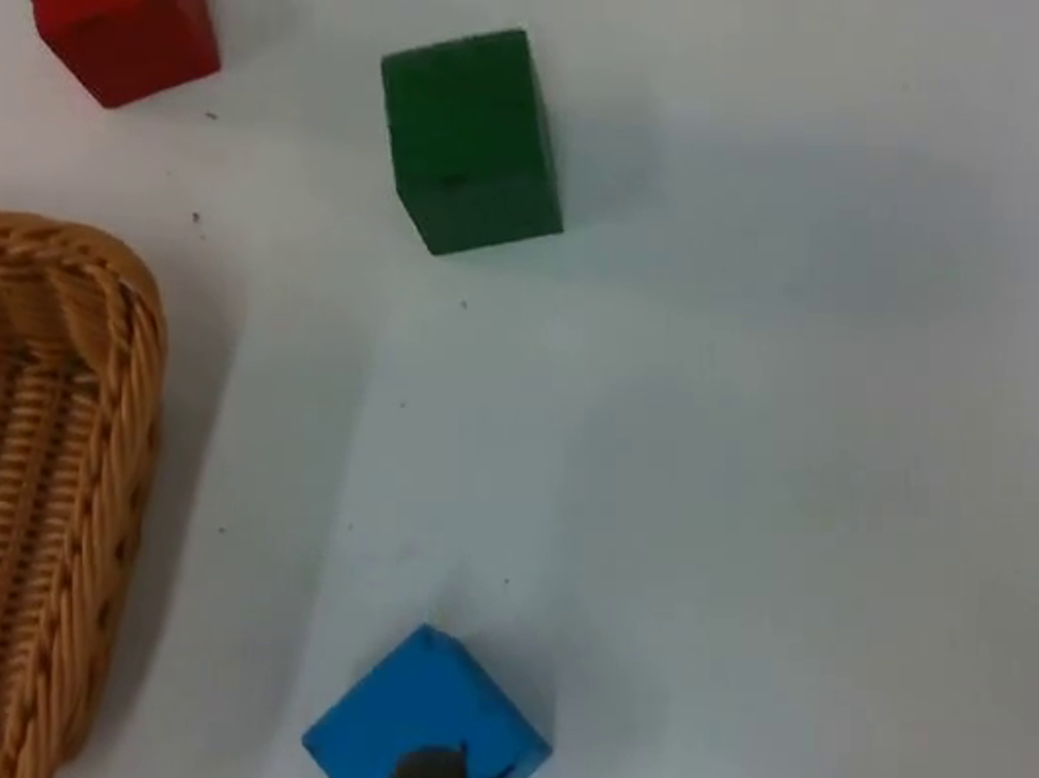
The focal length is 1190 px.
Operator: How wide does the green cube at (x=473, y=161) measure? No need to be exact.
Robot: 49 millimetres
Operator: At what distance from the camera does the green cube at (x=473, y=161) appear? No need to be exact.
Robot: 380 millimetres
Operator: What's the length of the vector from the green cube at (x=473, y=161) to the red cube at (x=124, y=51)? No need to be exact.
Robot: 148 millimetres
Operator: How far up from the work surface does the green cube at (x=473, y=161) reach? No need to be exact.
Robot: 50 millimetres
